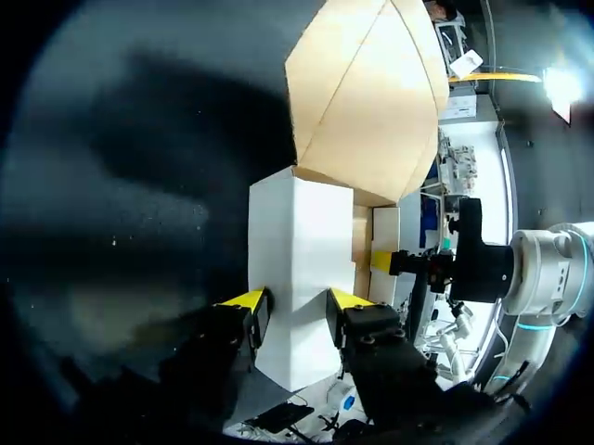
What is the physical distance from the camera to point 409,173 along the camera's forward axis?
0.199 m

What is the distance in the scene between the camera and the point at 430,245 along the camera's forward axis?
135.88 inches

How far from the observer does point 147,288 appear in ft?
0.244

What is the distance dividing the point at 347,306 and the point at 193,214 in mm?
93

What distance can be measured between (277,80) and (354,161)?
0.098 m

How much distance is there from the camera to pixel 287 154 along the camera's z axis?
14.6cm

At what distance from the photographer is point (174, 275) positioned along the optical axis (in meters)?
0.087

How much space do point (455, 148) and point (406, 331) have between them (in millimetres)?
4516

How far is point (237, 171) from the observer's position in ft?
0.381

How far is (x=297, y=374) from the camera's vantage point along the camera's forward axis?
0.311 ft

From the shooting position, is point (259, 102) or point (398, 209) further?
point (398, 209)

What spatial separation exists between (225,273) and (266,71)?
0.518 ft

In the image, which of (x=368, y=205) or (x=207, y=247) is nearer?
(x=207, y=247)

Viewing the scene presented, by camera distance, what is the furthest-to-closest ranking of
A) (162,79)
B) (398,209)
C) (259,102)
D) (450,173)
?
1. (450,173)
2. (398,209)
3. (259,102)
4. (162,79)

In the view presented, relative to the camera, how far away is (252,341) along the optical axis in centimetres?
7.6

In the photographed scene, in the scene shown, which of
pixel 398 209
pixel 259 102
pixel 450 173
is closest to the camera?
pixel 259 102

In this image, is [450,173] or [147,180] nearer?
[147,180]

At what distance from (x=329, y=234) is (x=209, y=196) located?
0.072 metres

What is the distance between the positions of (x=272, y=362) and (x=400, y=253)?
7.33 inches

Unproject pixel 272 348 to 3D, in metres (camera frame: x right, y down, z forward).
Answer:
(-0.017, 0.083, 0.104)

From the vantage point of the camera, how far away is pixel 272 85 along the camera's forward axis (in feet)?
0.439

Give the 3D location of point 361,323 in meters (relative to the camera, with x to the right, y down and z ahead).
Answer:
(0.026, 0.043, 0.069)

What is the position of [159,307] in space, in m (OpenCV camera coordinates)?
(-0.075, 0.049, 0.078)
